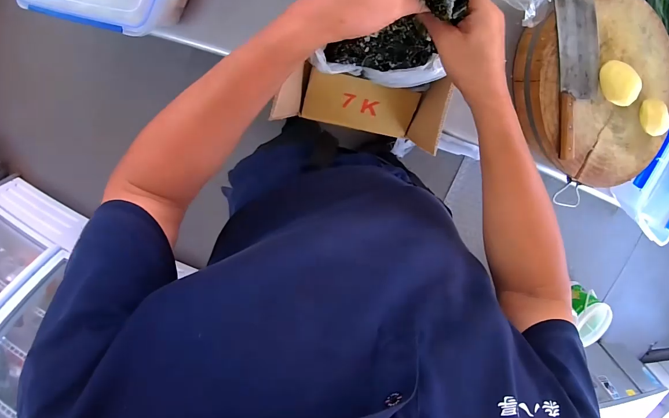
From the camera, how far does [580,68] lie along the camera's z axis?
0.481 metres

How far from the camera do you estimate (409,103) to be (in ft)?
1.680

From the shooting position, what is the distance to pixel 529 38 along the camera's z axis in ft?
1.740

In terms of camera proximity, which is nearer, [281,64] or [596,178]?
[281,64]

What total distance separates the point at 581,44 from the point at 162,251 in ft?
2.244

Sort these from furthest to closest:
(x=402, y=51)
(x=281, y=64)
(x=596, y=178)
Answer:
(x=596, y=178), (x=402, y=51), (x=281, y=64)

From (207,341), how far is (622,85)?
27.14 inches

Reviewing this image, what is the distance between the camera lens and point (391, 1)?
240 mm

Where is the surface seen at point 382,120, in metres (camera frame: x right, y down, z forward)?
(0.073, -0.137, 0.537)

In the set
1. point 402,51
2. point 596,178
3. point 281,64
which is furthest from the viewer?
point 596,178

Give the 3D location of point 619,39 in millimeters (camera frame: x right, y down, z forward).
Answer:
(544, -307, 461)

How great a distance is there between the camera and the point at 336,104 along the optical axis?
0.516 metres

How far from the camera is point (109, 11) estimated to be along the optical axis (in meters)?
0.416

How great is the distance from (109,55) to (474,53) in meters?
2.670

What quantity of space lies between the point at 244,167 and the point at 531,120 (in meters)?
0.519

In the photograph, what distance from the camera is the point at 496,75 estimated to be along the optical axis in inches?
11.27

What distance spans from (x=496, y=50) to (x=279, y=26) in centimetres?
19.3

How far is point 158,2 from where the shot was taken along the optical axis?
1.343 ft

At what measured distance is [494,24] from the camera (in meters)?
0.268

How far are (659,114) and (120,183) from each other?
860mm

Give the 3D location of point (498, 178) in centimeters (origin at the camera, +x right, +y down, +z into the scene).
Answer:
(16.2, -2.8, 32.8)

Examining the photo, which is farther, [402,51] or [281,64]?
[402,51]
